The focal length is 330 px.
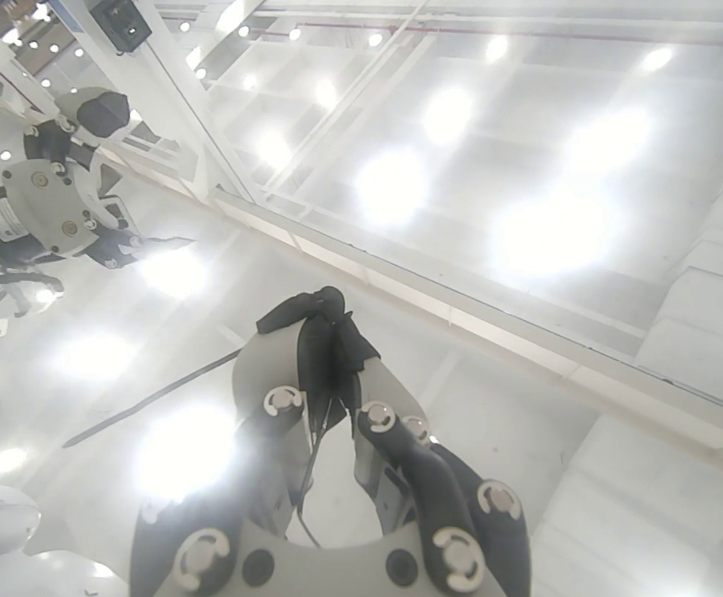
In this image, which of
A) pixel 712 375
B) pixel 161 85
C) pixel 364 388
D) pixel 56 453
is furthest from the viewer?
pixel 161 85

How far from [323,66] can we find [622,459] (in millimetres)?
6391

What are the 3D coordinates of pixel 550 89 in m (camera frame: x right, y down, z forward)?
(2.074, -2.269, 4.113)

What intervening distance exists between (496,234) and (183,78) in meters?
5.134

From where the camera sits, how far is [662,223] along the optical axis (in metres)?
3.411

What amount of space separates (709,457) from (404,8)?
20.823 feet

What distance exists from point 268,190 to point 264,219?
73.2cm

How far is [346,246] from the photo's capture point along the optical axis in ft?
14.323

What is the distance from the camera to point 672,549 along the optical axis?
2.917 meters

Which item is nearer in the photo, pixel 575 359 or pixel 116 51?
pixel 575 359

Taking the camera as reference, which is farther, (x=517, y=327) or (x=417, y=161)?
(x=417, y=161)

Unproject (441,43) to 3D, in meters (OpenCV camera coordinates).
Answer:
(1.025, -3.318, 4.859)

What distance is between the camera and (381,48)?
5.209m

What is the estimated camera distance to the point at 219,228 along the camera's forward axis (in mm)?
5400

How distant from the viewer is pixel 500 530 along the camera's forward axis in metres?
0.064

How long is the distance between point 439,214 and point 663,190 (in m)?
2.033

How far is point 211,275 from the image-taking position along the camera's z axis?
486.3 cm

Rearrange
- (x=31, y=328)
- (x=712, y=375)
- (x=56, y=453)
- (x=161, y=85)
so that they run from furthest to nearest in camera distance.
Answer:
(x=161, y=85), (x=31, y=328), (x=56, y=453), (x=712, y=375)

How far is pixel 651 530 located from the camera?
2.982m

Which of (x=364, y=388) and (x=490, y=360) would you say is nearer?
(x=364, y=388)

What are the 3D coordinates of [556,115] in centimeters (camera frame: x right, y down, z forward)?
(208.7, -194.6, 400.0)

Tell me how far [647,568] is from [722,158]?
148.45 inches

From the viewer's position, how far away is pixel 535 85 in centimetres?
418.0
